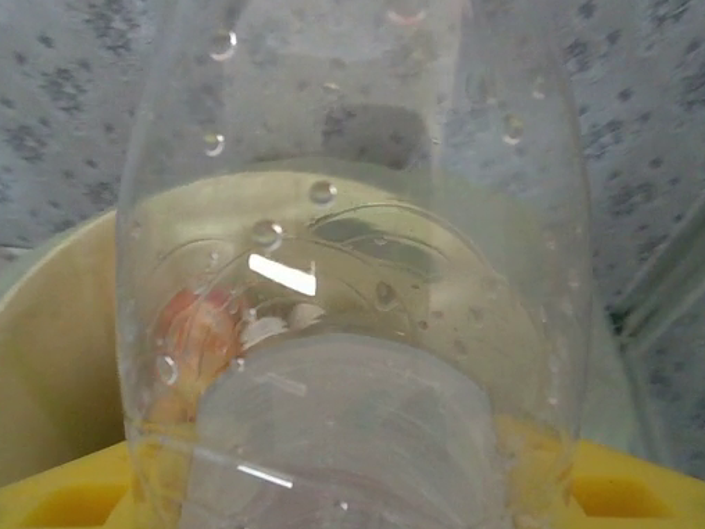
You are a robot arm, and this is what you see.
Operator: Which object, the spot at pixel column 61, row 351 or the spot at pixel column 676, row 346, has more distance to the camera?
Robot: the spot at pixel column 676, row 346
Operator: In this picture, how far from the camera is the spot at pixel column 640, row 36, in meters? No need to be exact.
Robot: about 0.39 metres
Operator: How do the spot at pixel column 623, row 190 and the spot at pixel column 611, row 25 compare, which is closer to the camera?
Robot: the spot at pixel column 611, row 25
Operator: Order the spot at pixel column 621, row 424 and the spot at pixel column 107, row 264 by distance to the camera: which is closest?
Robot: the spot at pixel column 107, row 264
Operator: What's the as-the-crow-flies distance from the spot at pixel column 107, row 264 to the spot at pixel column 623, row 190, in meters? No need to be exact.
Robot: about 0.45 metres
Operator: Please determine how far apart the spot at pixel column 640, row 36 and the spot at pixel column 676, row 346 are. Report lengths in meters. No need to be exact.
Robot: about 0.35 metres
